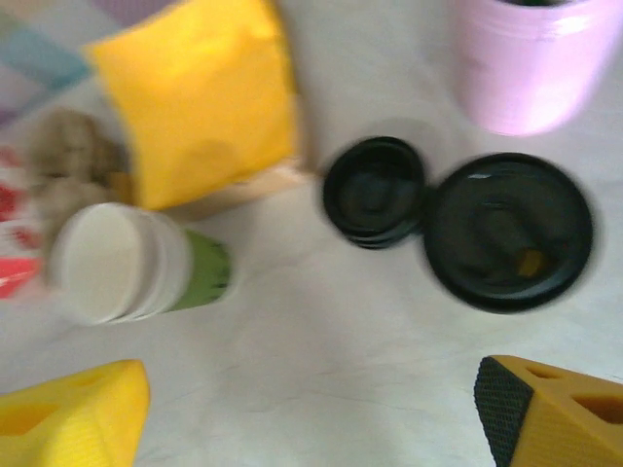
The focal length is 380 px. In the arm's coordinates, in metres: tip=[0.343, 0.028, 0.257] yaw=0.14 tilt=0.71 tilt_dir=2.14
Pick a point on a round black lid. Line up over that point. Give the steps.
Round black lid: pixel (509, 229)
Where the gripper would land: (412, 323)
Gap right in the image ≈ 0.064 m
Gap up in the image ≈ 0.055 m
Image right, in the arm's axes = (cos(yaw), sin(yaw)) = (cos(0.14), sin(0.14)) = (0.990, 0.140)
Image up, in the arm's axes = (-sin(yaw), cos(yaw)) = (-0.140, 0.990)
Move = gap right × image right + gap up × image up = 0.064 × (0.990, 0.140) + 0.055 × (-0.140, 0.990) = (0.056, 0.063) m
Target = tip + move = (0.343, 0.028) + (0.056, 0.063) = (0.399, 0.091) m
Distance to move = √(0.056² + 0.063²) = 0.084 m
Lined up to begin with (within 0.02 m)? 0.084 ≥ 0.02, so no
